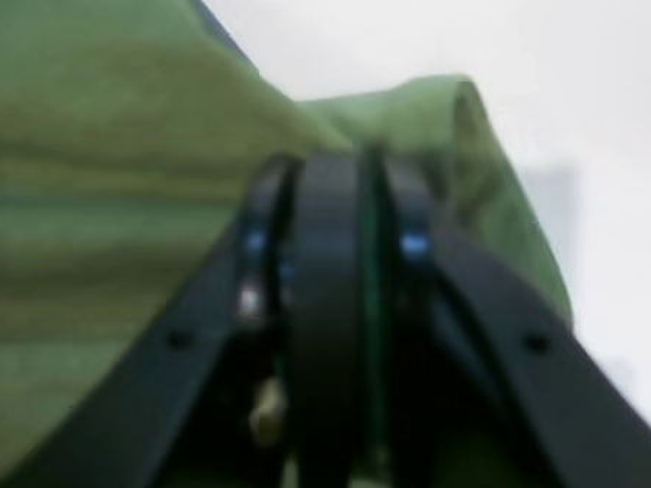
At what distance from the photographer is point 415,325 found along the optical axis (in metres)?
0.09

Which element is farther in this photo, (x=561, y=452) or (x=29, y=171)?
(x=29, y=171)

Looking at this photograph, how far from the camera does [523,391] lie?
7.3cm

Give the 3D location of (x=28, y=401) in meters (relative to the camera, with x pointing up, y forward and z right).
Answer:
(-0.032, 0.161, -0.059)

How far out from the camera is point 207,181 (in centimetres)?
15.0

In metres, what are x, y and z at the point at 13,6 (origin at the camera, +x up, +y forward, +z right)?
(0.043, 0.151, -0.057)

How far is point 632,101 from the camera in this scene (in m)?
0.14

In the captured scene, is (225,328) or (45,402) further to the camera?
(45,402)

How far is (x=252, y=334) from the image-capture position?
0.287ft

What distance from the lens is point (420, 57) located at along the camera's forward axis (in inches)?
5.62

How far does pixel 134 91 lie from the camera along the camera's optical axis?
0.486 feet

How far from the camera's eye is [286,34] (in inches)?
5.68

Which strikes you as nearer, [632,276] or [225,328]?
[225,328]

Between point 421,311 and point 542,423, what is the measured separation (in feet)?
0.07

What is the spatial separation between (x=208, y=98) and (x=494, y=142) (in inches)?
2.04

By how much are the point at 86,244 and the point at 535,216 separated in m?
0.09

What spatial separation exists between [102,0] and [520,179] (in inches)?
3.23

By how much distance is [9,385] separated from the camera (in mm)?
163

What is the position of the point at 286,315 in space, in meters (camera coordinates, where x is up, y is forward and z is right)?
(-0.008, 0.091, -0.004)

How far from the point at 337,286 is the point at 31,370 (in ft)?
0.32

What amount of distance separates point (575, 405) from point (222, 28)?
0.325 ft
